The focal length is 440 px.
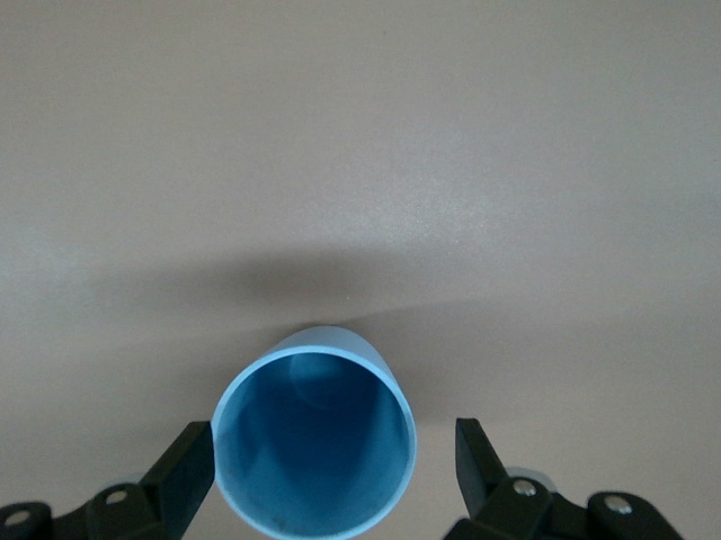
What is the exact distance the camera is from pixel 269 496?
0.585 feet

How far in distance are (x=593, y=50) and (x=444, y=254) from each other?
154 millimetres

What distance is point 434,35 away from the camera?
0.261 meters

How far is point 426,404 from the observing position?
0.271m

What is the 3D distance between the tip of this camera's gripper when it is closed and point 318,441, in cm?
7.9

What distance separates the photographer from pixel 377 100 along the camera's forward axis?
0.862 feet

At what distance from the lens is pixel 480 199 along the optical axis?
26.6 centimetres

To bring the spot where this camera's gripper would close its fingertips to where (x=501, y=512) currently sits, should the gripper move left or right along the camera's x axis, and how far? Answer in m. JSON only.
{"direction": "right", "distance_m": 0.042}

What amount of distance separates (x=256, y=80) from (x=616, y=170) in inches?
8.93

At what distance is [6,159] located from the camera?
26.1 cm

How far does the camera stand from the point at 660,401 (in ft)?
0.895

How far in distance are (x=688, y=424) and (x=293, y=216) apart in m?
0.281

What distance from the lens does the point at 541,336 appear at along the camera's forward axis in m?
0.270

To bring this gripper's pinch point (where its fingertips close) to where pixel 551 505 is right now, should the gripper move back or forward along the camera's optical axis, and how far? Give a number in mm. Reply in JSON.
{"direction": "back", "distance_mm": 63}

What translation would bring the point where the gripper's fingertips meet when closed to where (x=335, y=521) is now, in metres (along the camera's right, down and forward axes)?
(0.000, 0.038, 0.005)

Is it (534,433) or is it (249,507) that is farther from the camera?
(534,433)

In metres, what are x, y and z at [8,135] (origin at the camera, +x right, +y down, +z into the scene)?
(-0.214, -0.082, 0.261)

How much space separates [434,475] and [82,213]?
0.271 meters

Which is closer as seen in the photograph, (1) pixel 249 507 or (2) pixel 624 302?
(1) pixel 249 507

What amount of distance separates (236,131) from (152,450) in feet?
0.672

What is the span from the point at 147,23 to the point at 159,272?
15.0cm

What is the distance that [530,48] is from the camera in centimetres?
26.2

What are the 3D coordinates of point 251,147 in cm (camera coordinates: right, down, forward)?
(-6.7, -7.5, 26.3)

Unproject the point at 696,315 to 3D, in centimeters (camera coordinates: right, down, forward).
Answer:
(20.9, 2.8, 27.1)
